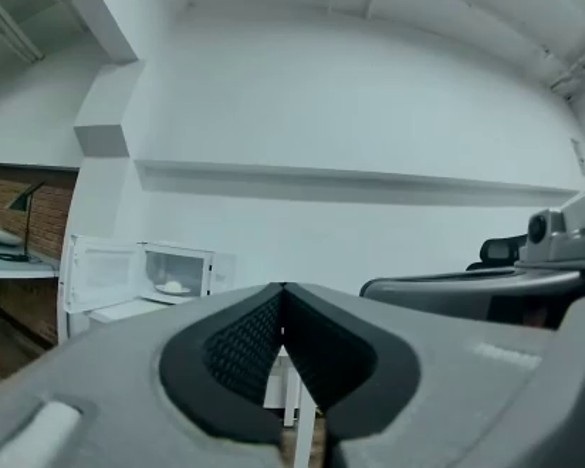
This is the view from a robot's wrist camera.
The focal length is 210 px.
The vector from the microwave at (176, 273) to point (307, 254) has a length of 0.739 m.
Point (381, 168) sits 1.169 m from the camera.
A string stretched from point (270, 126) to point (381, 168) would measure 0.706 m.
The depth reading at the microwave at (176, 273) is 1.119 m.
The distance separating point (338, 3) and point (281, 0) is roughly 0.535 m.
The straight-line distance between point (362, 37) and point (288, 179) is 1.414 m.
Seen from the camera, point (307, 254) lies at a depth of 1.266 m.
